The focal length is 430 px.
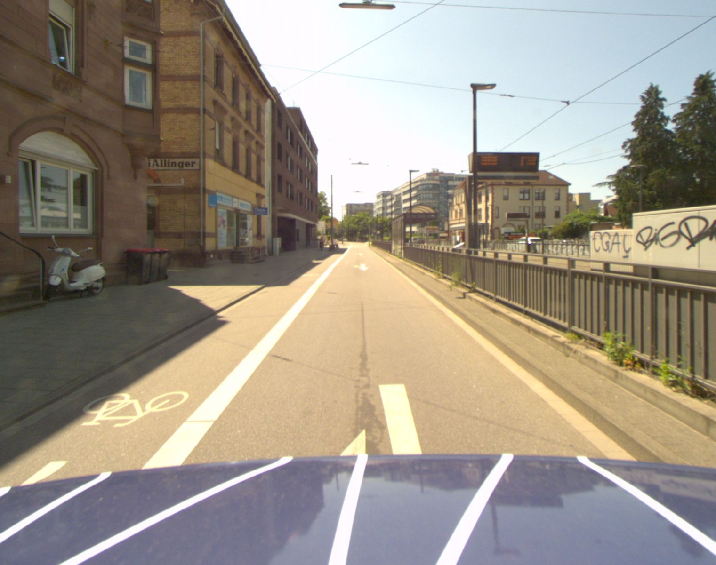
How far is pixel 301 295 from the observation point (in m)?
12.4

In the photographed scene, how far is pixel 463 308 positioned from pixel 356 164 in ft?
109

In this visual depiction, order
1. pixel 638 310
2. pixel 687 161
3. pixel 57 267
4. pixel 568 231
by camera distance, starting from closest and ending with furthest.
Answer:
pixel 638 310 → pixel 57 267 → pixel 687 161 → pixel 568 231

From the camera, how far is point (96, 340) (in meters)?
6.87

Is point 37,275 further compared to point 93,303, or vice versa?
point 93,303

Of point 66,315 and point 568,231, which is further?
point 568,231

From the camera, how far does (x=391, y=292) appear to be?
12408 mm

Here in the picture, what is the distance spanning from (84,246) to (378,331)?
8796mm

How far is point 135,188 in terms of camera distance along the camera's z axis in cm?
1355

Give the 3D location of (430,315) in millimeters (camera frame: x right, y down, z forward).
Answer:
(1463, 640, 8727)

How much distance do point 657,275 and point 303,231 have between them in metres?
53.7

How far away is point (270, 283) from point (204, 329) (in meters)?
7.29

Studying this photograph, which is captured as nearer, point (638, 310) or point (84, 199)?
point (638, 310)

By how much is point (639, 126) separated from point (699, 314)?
46682mm

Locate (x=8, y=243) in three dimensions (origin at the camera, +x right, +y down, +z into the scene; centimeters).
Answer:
(-715, -82, 882)

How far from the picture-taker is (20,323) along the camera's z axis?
7771 mm

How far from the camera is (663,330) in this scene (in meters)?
3.51

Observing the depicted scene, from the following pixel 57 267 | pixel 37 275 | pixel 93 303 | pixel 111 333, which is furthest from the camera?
pixel 93 303

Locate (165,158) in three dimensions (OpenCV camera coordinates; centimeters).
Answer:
(-905, -586, 1981)

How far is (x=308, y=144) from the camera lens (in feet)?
191

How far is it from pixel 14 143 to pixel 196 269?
1179 cm

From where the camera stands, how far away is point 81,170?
439 inches

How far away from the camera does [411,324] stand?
314 inches
